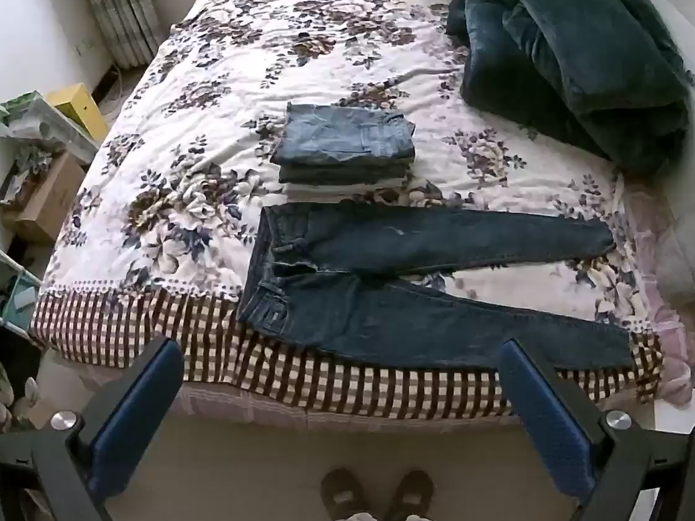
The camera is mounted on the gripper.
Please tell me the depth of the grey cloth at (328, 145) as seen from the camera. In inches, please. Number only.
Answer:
34.0
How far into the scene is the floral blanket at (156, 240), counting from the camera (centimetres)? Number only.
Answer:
87.6
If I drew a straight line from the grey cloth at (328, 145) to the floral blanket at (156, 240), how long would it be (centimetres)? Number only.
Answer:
48.7
